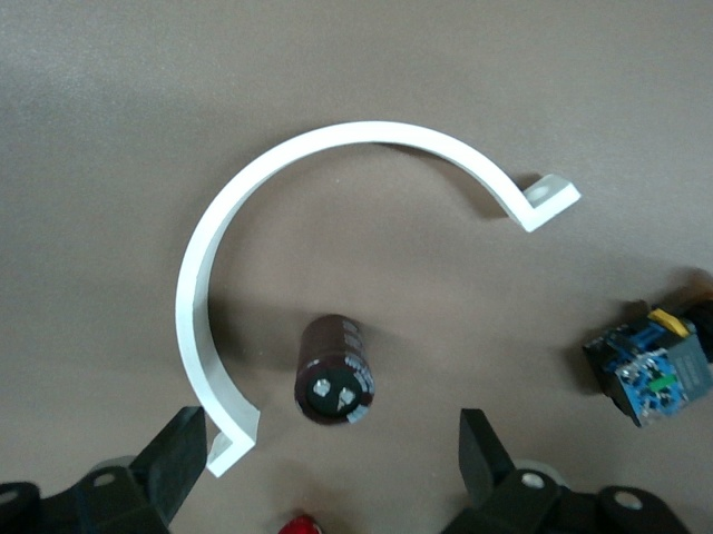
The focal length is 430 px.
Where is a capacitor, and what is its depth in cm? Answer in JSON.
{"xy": [332, 371], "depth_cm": 15.6}
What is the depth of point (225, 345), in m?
0.199
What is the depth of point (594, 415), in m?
0.225
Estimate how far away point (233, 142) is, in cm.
17.8
